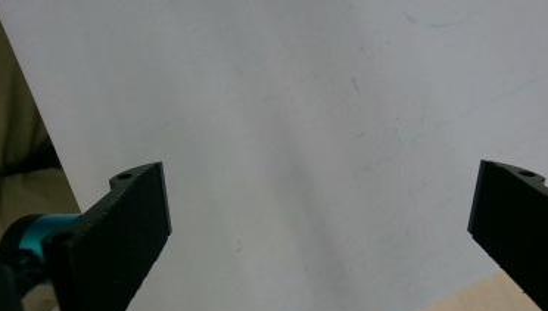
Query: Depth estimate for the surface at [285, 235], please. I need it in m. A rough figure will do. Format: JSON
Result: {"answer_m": 0.25}
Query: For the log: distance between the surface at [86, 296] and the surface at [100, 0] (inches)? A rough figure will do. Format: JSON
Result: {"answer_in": 11}
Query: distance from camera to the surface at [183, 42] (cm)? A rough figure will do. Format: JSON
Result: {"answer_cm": 26}
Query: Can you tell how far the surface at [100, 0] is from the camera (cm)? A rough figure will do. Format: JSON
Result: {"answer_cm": 26}
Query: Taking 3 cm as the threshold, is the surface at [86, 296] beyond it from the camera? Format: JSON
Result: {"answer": true}
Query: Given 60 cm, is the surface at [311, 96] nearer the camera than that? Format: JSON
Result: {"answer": true}
